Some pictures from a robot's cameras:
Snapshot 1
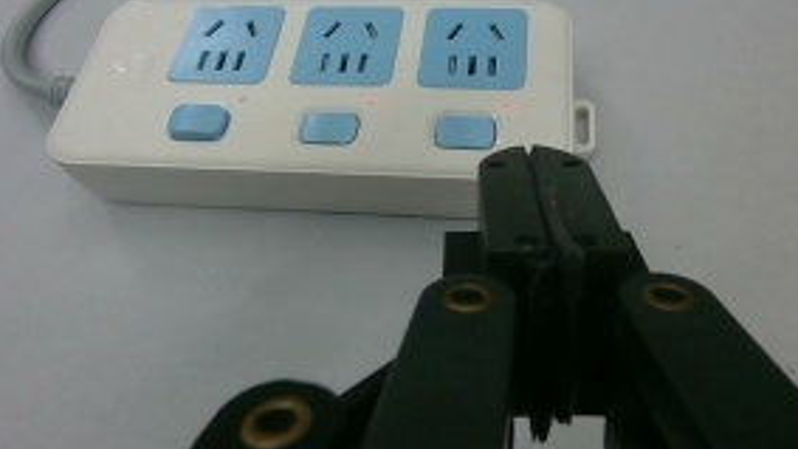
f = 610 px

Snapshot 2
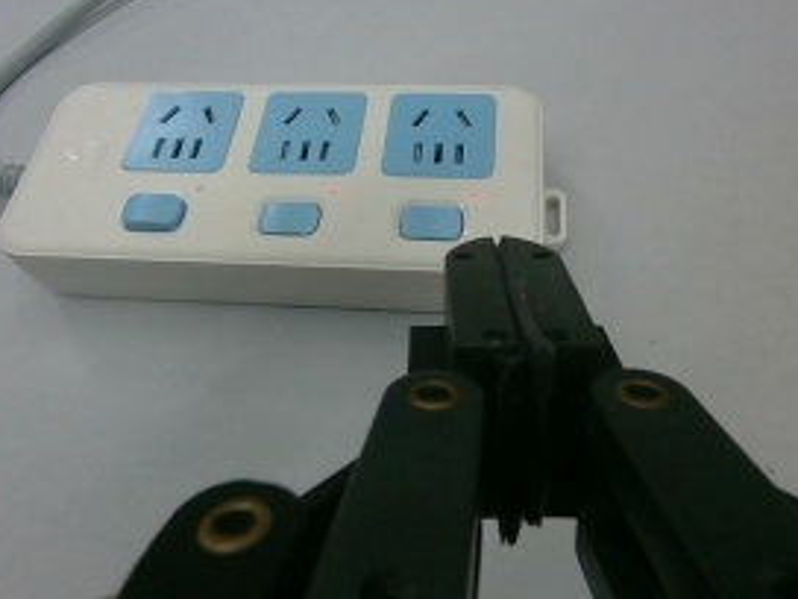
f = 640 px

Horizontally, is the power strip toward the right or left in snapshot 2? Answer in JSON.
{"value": "left"}
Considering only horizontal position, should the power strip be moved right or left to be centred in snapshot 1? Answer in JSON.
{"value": "right"}
